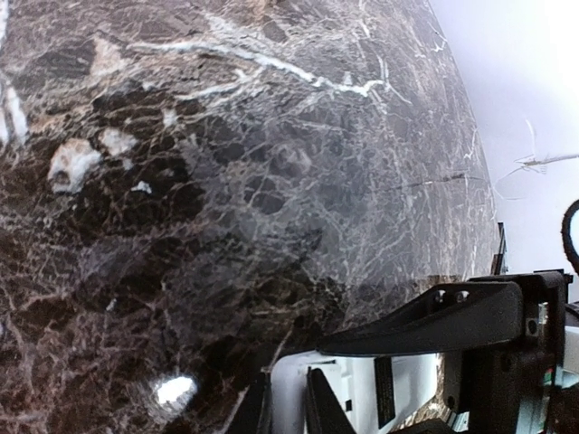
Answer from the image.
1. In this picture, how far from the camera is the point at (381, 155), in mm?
About 188 millimetres.
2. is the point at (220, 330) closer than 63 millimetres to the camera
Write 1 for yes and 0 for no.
0
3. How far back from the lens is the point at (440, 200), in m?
Close to 0.260 metres.
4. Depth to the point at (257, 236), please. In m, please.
Looks like 0.114 metres.
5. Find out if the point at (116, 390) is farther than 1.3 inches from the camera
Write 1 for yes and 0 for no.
1
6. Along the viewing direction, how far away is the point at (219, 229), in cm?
It's about 10.3 centimetres away.
